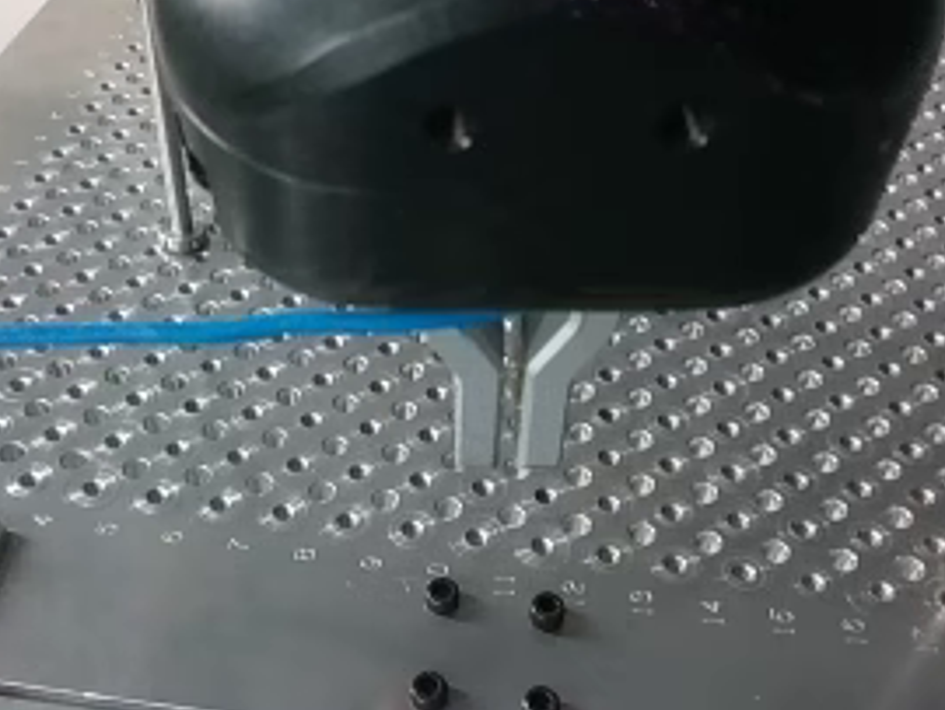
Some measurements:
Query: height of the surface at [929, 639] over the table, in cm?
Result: 0.0 cm.
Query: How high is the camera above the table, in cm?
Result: 25.9 cm.
